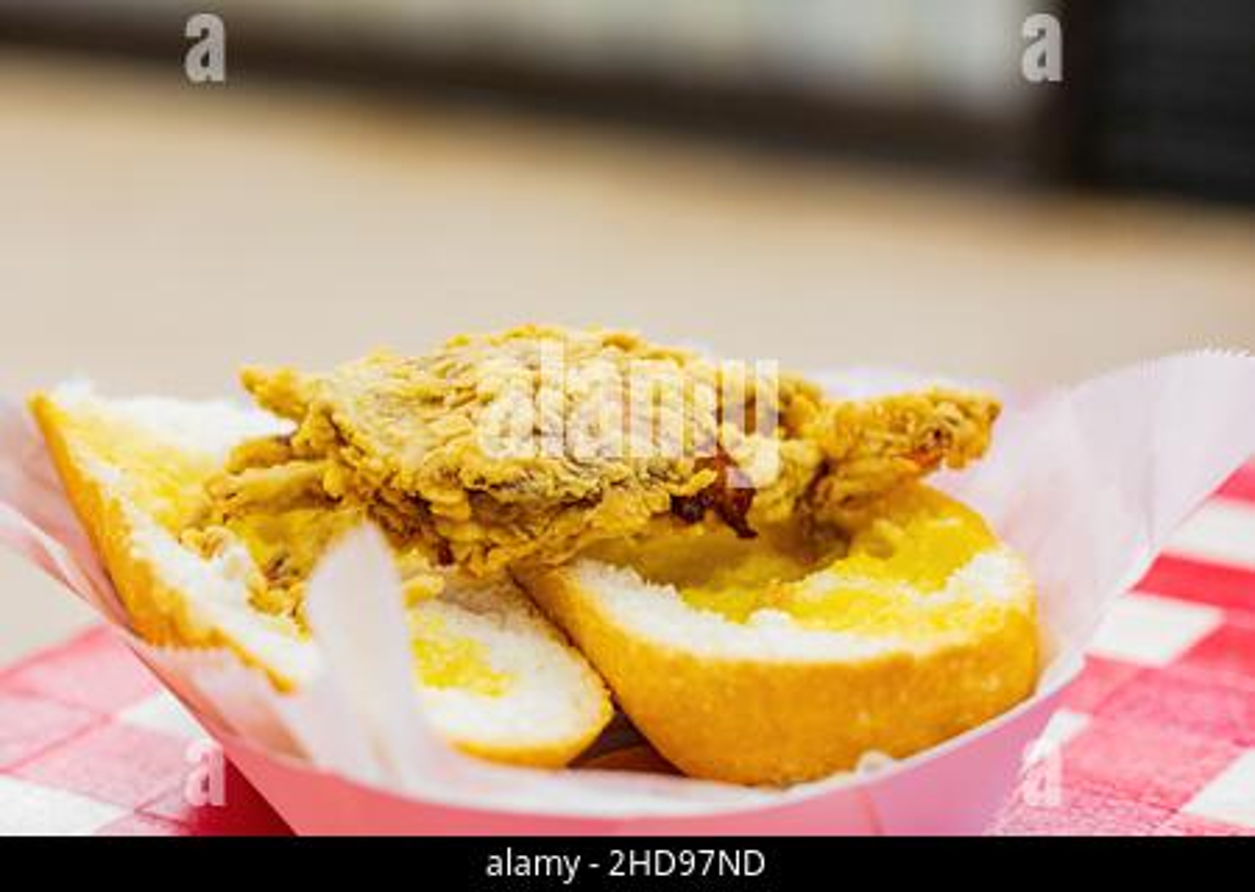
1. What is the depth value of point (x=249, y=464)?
I'd say 67.3 centimetres.
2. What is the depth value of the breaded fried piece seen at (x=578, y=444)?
I'd say 64.0 centimetres.
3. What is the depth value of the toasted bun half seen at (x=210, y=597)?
I'd say 62.8 centimetres.
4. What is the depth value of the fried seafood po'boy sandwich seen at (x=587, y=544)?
I'd say 65.1 centimetres.
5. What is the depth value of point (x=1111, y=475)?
I'd say 68.2 centimetres.
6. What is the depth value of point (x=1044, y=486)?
I'd say 70.2 centimetres.
